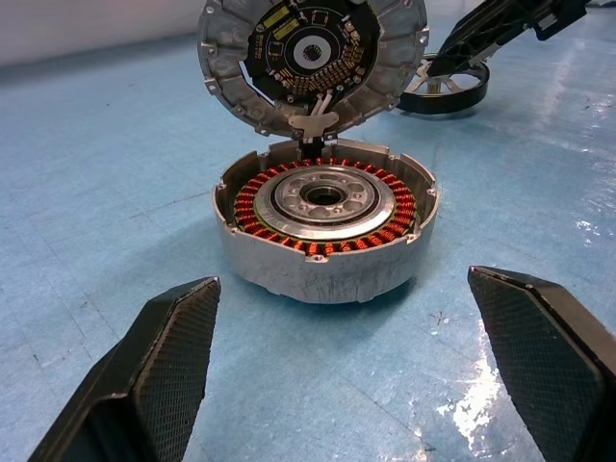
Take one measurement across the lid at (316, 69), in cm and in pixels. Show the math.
Real size ≈ 9.2 cm
Opposite edges: (202, 69), (416, 69)
Size in pixels = 416 - 202 = 214 px
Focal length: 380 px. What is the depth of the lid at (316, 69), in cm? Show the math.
Depth = focal length × real size / size in pixels = 380 × 9.2 / 214 = 16.3 cm
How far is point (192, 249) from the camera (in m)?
0.18
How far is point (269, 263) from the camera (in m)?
0.14
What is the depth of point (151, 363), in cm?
6.6
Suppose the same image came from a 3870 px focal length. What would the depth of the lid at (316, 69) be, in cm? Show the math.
Depth = focal length × real size / size in pixels = 3870 × 9.2 / 214 = 166.4 cm
